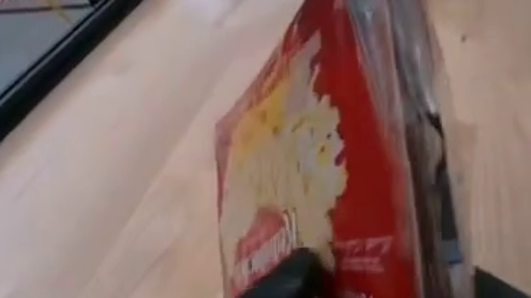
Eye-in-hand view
Prompt: distance gripper fingertips→the bag near (341, 147)? Tell me briefly.
Response: roughly 1.3 inches

